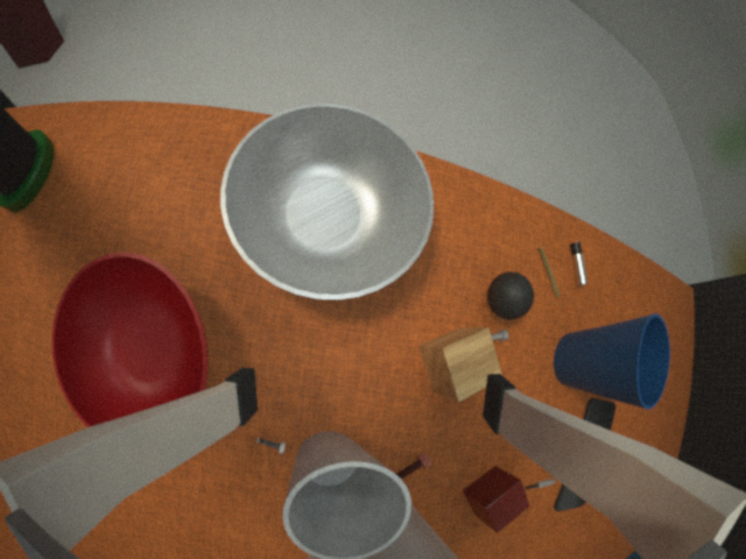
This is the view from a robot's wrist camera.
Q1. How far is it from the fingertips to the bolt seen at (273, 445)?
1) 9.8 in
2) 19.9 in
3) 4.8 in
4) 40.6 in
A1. 3

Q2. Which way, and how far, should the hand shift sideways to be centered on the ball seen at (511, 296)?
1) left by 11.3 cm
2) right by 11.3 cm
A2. 2

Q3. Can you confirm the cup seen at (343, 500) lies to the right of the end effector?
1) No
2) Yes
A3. 1

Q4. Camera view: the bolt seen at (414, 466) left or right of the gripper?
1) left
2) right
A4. 2

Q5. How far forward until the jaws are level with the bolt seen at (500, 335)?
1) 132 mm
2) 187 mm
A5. 1

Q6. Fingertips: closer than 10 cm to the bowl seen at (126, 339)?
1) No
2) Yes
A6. 1

